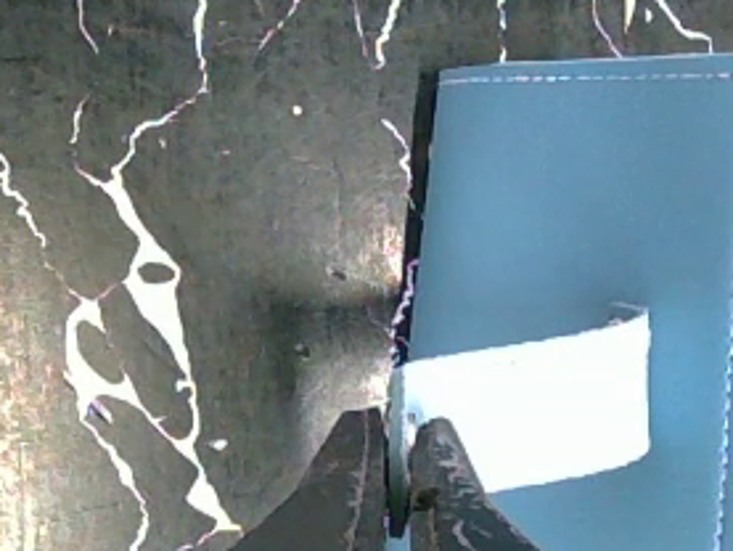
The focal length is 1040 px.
measured depth of the surface at 586,544 - 6.6 inches
the surface at 559,501 camera depth - 6.7 inches
the surface at 332,154 depth estimate - 8.5 inches
the surface at 38,184 distance from lens - 8.2 inches
the surface at 205,374 camera range - 8.4 inches
